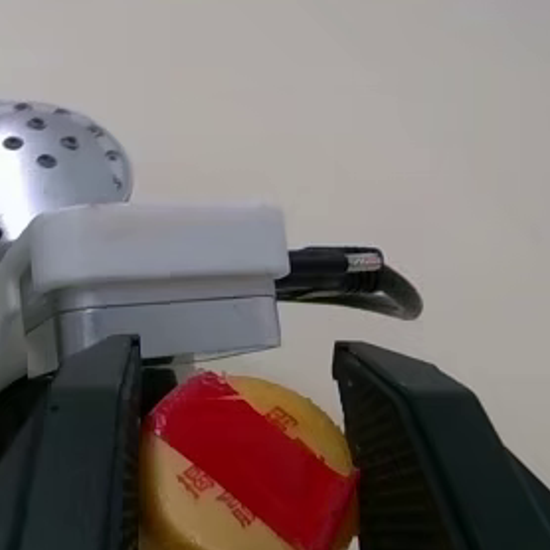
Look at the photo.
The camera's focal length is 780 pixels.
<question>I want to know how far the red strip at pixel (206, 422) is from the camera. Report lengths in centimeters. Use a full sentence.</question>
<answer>The range from the camera to the red strip at pixel (206, 422) is 8.8 centimeters.</answer>
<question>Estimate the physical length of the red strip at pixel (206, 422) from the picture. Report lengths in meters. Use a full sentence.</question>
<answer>The physical length of the red strip at pixel (206, 422) comes to roughly 0.023 meters.</answer>
